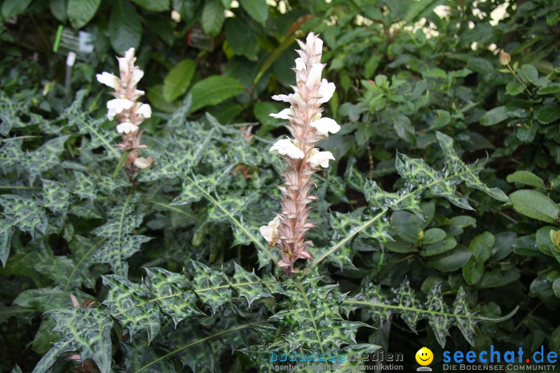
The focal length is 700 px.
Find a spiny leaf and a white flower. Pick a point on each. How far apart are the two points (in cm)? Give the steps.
Spiny leaf: at (422, 309), depth ≈ 96.2 cm
White flower: at (287, 148), depth ≈ 86.8 cm
Gap across the image ≈ 28.5 cm
Depth gap = 96.2 - 86.8 = 9.4 cm
Distance = √(gap across the image² + depth gap²) = √(28.5² + 9.4²) = 30.0 cm
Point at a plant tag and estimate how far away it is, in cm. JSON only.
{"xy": [76, 43], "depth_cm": 183.5}
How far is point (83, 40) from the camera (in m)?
1.776
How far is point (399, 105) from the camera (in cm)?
122.6
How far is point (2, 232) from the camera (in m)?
0.982
